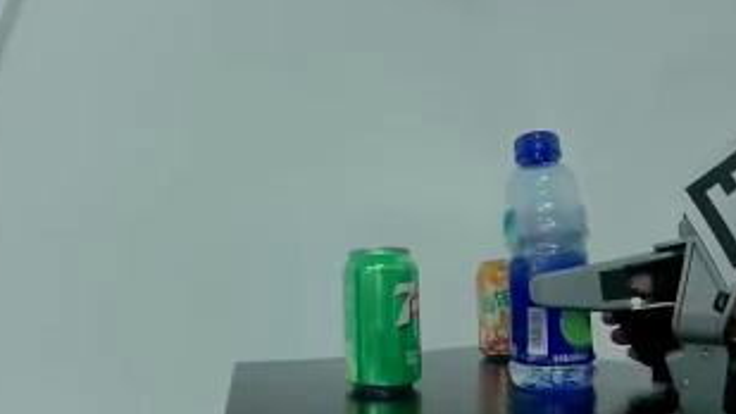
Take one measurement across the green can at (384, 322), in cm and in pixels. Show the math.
True size ≈ 5.9 cm
Opposite edges: (344, 322), (418, 322)
Apparent size = 418 - 344 = 74 px
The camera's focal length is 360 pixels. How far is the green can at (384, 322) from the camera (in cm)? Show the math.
Distance = focal length * true size / apparent size = 360 * 5.9 / 74 = 28.7 cm
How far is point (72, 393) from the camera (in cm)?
35.4
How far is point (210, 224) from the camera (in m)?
0.468
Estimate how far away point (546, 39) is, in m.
0.693
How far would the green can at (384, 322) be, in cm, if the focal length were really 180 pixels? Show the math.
Distance = focal length * true size / apparent size = 180 * 5.9 / 74 = 14.4 cm
